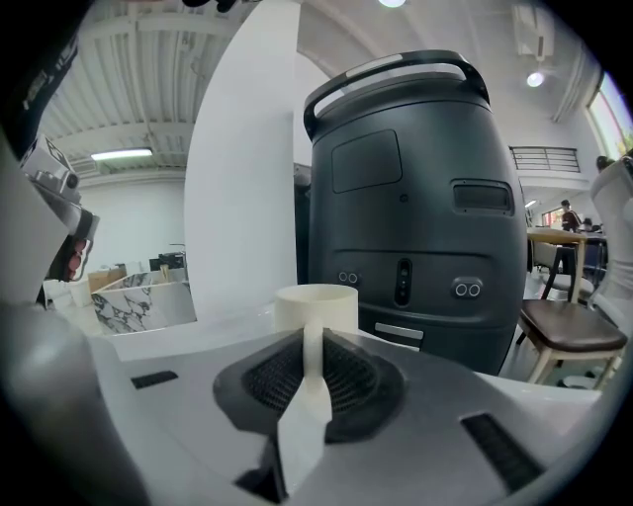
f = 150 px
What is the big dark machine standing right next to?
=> a white pillar
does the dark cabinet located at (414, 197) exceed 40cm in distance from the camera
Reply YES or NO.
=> NO
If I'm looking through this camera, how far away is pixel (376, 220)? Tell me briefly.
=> Roughly 28cm from the viewpoint.
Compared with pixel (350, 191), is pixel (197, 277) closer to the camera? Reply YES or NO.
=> YES
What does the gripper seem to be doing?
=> holding or handling a cream-coloured cylindrical object
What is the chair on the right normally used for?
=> sitting on
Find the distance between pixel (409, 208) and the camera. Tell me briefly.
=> Somewhere near 23cm.
